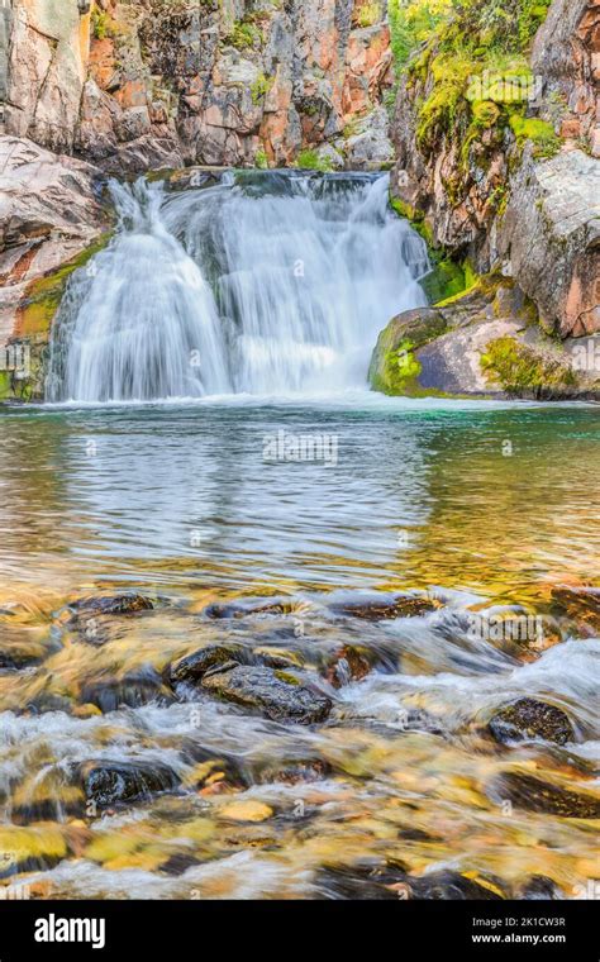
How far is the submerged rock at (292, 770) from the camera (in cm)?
297.5
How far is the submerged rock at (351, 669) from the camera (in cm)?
373.4
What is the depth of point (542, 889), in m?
2.334
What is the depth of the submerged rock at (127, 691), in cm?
346.1
